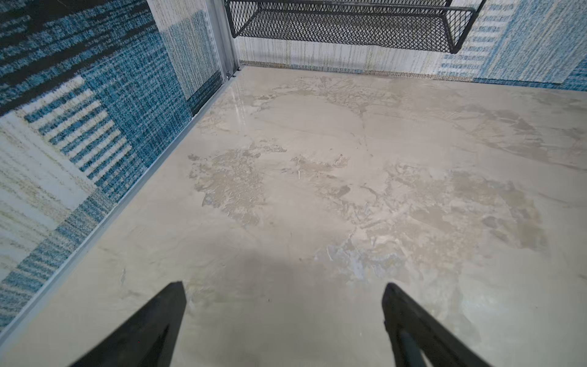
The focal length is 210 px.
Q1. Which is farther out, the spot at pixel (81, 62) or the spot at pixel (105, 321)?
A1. The spot at pixel (81, 62) lies farther out.

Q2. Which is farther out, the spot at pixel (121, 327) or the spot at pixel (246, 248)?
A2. The spot at pixel (246, 248) lies farther out.

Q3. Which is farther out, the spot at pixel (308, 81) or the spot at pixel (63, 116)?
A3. The spot at pixel (308, 81) lies farther out.

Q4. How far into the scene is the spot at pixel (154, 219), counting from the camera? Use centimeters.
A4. Depth: 22.6 cm.

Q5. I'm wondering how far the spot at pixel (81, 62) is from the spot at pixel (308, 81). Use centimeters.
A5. Roughly 32.9 cm in a straight line.

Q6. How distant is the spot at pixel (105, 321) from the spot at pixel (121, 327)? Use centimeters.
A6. About 15.1 cm.

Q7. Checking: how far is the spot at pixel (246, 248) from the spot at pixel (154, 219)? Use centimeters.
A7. 11.1 cm or so.

